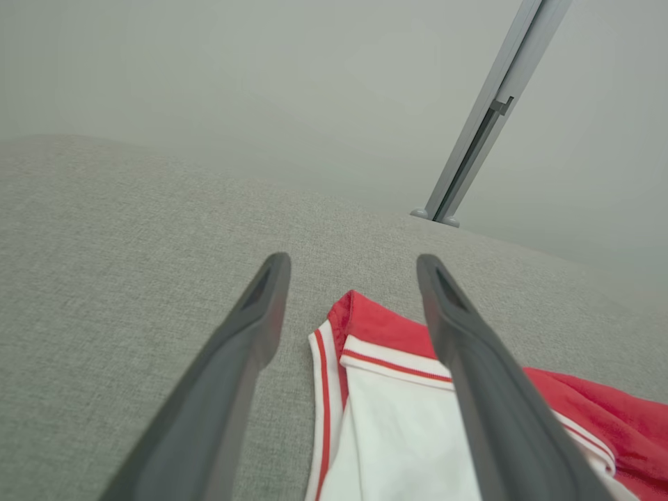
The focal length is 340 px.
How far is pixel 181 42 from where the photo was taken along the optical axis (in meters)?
0.564

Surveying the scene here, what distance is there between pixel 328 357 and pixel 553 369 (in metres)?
0.177

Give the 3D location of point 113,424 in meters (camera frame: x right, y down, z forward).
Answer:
(-0.100, 0.079, 0.162)

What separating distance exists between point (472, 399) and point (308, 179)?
65.7 centimetres

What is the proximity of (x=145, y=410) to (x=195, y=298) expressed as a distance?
7.4 cm

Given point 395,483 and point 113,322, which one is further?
point 113,322

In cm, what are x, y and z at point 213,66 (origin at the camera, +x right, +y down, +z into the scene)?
(-20.6, -31.5, 58.3)

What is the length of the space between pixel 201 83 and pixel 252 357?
25.54 inches

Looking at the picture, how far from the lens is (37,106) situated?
641mm

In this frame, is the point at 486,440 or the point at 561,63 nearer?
the point at 486,440

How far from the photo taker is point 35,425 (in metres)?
0.155

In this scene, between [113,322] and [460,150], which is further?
[460,150]

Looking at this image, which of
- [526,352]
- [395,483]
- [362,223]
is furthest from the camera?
[362,223]

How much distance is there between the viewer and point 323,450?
6.62 inches

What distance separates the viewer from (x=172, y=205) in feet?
1.011

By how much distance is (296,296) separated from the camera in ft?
0.814

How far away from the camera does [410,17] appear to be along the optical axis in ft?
1.701

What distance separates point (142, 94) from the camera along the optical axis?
24.32 inches

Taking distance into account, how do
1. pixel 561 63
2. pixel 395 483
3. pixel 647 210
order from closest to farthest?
1. pixel 395 483
2. pixel 561 63
3. pixel 647 210

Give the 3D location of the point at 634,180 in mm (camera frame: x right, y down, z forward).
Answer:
(636, -148, 644)

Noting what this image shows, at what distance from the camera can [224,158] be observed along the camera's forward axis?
2.218ft

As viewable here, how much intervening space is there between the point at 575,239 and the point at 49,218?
2.991 feet

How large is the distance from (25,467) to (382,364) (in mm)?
163
